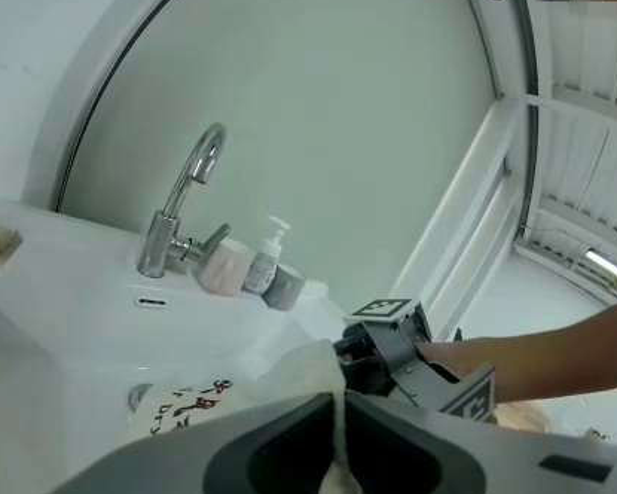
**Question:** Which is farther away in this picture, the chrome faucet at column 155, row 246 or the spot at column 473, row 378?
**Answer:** The chrome faucet at column 155, row 246

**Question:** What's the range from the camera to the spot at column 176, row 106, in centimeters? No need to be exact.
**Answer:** Approximately 45 cm

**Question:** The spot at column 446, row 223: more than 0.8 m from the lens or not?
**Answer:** Yes

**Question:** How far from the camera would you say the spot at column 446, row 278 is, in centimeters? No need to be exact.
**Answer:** Approximately 203 cm

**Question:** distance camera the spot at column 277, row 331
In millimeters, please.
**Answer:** Approximately 495 mm

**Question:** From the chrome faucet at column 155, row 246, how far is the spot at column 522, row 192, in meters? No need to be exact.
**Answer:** Approximately 3.46 m

